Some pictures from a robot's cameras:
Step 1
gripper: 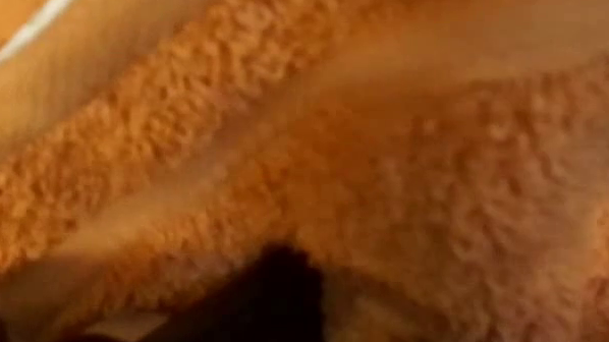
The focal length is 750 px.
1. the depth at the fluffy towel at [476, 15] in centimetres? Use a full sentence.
From where the picture was taken, the fluffy towel at [476, 15] is about 10.1 cm away.
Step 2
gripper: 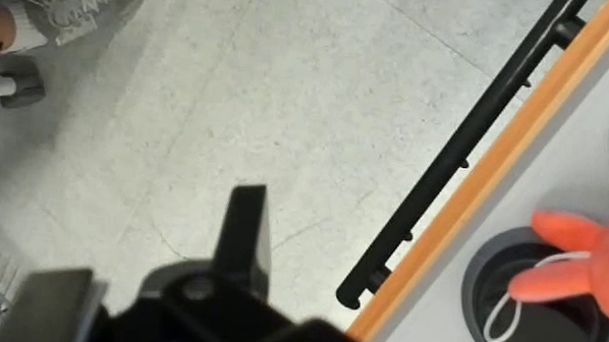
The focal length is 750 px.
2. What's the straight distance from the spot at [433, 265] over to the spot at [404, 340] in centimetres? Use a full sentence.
A string stretched from the spot at [433, 265] to the spot at [404, 340] would measure 3.3 cm.
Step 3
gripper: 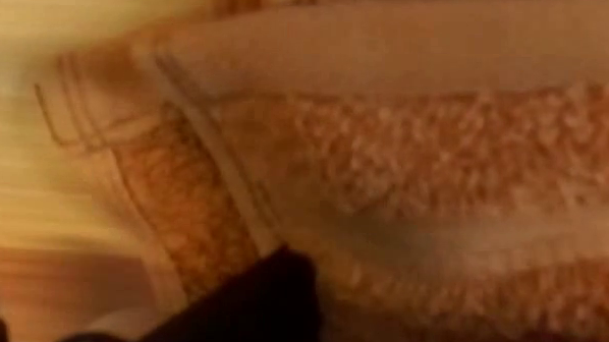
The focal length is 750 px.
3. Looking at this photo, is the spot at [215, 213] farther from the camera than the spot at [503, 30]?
Yes
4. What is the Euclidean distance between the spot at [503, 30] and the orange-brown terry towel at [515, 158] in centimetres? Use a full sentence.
Between the spot at [503, 30] and the orange-brown terry towel at [515, 158], the distance is 2.0 cm.
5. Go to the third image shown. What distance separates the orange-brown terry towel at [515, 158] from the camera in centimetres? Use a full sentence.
The camera depth at the orange-brown terry towel at [515, 158] is 11.1 cm.
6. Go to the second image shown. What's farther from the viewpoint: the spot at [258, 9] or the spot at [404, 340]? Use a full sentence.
Out of the spot at [258, 9] and the spot at [404, 340], the one further from the camera is the spot at [258, 9].
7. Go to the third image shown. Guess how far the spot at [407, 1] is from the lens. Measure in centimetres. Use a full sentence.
The distance from the camera to the spot at [407, 1] is 11.4 cm.
